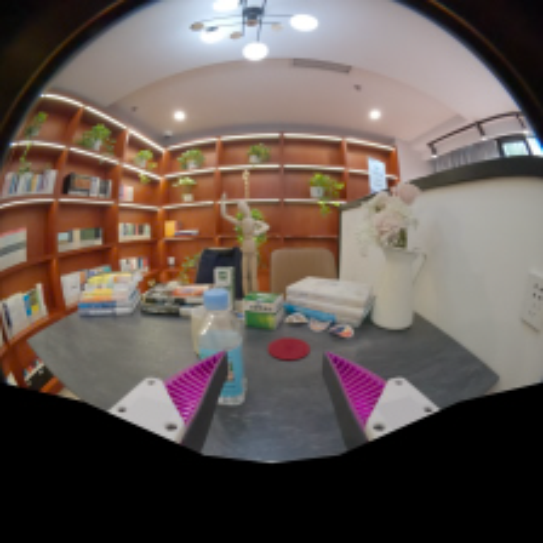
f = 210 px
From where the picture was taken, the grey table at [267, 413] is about 0.25 meters away.
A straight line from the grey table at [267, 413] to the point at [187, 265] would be 2.61 meters long.
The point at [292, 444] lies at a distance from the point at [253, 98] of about 2.57 meters.
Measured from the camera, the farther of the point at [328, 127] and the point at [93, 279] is the point at [328, 127].
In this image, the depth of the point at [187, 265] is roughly 2.60 meters.
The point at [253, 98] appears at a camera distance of 1.70 meters.
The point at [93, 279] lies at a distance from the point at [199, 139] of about 2.58 meters.
